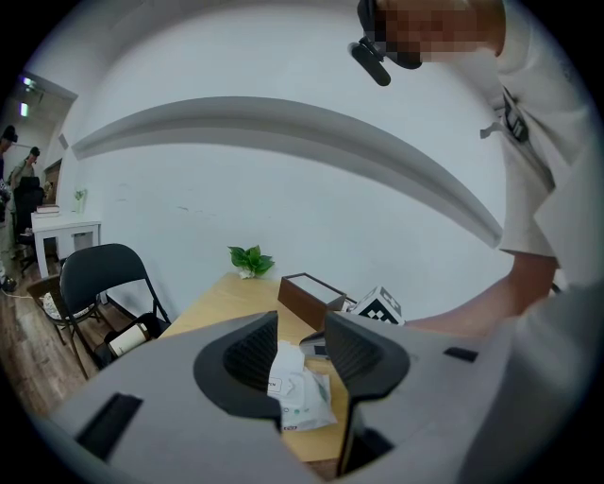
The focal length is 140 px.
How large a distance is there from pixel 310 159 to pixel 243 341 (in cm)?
70.6

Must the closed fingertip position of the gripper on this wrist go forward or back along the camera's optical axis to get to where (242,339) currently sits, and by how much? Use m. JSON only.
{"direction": "back", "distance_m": 0.042}

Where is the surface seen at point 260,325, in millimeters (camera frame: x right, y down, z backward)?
(-29, 57, -87)

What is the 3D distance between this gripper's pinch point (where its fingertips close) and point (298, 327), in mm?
354

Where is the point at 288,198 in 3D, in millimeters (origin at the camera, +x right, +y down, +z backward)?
(-65, -195, -632)

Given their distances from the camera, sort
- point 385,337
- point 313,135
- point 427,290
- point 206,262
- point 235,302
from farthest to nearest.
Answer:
point 427,290 > point 206,262 > point 313,135 > point 235,302 > point 385,337

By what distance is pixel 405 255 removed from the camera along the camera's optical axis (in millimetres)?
716

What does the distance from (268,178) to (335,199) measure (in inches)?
12.91

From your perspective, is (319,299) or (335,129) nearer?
(319,299)

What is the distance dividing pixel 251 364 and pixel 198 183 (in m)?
0.800

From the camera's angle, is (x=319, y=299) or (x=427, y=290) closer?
(x=319, y=299)

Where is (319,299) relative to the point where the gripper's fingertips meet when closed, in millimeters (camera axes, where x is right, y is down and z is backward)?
(42, 117, -293)

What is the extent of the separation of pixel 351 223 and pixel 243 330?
0.667 metres

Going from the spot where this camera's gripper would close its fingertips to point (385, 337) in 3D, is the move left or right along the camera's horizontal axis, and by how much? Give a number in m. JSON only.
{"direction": "right", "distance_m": 0.037}

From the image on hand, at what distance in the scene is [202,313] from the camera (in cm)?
33.9

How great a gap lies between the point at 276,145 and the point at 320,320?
74.3 cm

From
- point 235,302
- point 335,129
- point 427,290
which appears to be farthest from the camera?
point 427,290

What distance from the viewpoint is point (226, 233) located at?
0.634 metres

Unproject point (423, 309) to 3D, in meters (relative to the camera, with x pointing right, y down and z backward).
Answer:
(0.878, 0.495, -0.794)

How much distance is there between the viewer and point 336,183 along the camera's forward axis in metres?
0.637

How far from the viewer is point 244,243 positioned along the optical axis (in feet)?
2.121

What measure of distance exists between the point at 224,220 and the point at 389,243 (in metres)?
0.851

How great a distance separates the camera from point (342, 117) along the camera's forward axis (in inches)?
18.05

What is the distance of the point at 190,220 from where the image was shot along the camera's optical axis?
0.612 metres

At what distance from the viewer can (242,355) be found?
6.6 centimetres

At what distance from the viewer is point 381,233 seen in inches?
27.03

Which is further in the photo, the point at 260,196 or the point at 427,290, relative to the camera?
the point at 427,290
